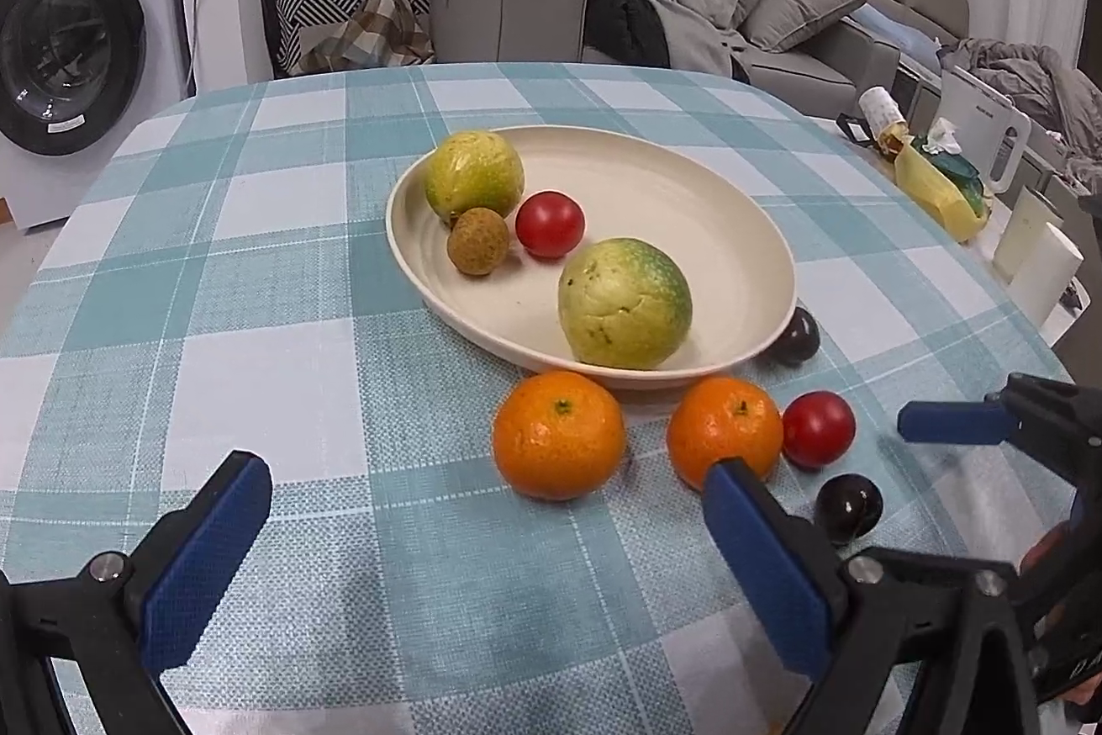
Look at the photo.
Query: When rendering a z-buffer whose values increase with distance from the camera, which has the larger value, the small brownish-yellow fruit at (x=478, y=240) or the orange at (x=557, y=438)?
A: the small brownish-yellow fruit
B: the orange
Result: A
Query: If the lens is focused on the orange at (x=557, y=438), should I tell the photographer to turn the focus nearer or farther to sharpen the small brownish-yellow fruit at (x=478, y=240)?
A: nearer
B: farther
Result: B
